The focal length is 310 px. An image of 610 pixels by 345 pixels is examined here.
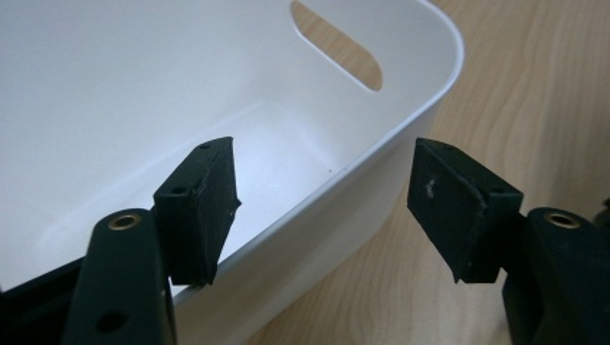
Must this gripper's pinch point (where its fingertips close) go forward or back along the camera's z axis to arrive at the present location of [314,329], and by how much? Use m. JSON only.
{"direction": "forward", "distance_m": 0.089}

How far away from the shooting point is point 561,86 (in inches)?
11.20

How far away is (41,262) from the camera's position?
0.228m

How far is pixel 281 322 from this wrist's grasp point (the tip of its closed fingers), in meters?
0.133

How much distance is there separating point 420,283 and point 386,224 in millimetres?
46

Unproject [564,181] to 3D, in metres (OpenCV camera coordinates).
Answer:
(0.200, 0.008, 0.237)

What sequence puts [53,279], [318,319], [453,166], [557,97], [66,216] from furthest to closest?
1. [557,97]
2. [66,216]
3. [318,319]
4. [453,166]
5. [53,279]

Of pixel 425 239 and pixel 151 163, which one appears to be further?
pixel 151 163

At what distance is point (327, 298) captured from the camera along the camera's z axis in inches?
8.27

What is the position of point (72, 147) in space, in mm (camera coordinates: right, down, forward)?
(-176, -19, 235)

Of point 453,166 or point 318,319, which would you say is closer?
point 453,166

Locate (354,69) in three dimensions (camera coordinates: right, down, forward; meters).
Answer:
(0.052, -0.105, 0.319)

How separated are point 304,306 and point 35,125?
22.4 cm

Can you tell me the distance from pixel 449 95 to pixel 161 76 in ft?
0.836

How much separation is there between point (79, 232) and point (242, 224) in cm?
12.8

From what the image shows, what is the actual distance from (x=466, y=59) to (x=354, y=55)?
0.369 feet

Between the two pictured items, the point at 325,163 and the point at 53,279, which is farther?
the point at 325,163

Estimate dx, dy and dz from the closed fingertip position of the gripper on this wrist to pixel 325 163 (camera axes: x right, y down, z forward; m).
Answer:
(0.008, -0.014, 0.149)

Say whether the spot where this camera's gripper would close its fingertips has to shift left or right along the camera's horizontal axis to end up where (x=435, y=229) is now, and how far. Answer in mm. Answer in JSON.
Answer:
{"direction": "right", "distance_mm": 28}

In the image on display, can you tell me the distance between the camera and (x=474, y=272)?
0.078 m

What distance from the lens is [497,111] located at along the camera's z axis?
276 mm

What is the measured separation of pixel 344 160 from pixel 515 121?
15.6 cm

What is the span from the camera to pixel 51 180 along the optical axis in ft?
0.768

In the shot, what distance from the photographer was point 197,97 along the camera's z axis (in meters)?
0.273

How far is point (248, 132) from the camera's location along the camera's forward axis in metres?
0.283

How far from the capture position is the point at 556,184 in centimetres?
23.7

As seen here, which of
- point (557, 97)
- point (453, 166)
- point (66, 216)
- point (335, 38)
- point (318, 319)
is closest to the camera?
point (453, 166)
